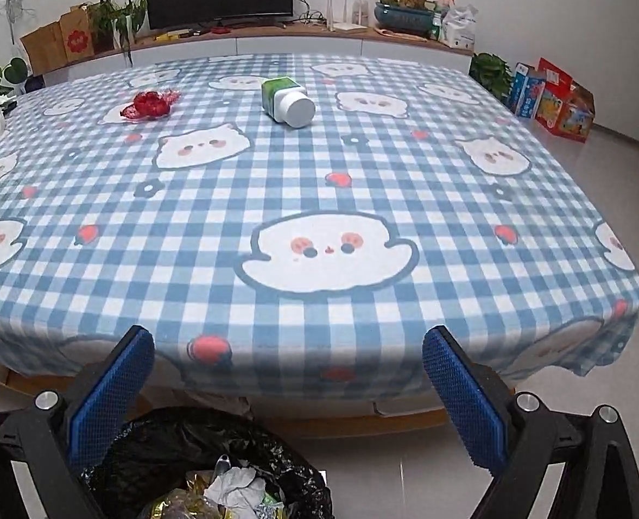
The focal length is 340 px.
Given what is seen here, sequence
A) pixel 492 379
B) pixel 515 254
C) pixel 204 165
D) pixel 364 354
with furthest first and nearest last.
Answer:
pixel 204 165, pixel 515 254, pixel 364 354, pixel 492 379

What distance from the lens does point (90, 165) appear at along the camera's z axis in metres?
0.298

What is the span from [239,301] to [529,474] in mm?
184

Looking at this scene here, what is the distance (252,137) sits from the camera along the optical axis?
339 millimetres

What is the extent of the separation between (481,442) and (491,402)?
1.1 centimetres

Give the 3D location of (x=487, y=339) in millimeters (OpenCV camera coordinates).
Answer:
(111, 53, 198)

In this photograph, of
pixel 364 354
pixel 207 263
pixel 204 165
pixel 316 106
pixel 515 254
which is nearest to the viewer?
pixel 364 354

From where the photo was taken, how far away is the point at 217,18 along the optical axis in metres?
1.246

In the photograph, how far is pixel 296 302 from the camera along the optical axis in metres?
0.207

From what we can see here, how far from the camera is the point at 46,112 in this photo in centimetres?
41.8

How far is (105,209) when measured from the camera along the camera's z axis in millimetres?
252

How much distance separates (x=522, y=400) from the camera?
6.8cm

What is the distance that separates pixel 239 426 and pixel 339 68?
569 mm

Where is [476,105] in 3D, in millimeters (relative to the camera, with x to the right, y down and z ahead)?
(263, -245, 463)

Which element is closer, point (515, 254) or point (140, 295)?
point (140, 295)

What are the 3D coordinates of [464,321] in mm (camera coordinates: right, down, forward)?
(95, 41, 203)

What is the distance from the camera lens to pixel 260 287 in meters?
0.213

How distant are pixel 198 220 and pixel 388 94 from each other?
1.154 ft

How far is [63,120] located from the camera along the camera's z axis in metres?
0.387

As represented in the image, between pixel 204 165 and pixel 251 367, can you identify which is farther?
pixel 204 165

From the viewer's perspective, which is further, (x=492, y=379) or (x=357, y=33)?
(x=357, y=33)

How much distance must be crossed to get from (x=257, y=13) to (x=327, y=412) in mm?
1630

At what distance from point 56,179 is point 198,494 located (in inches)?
17.89
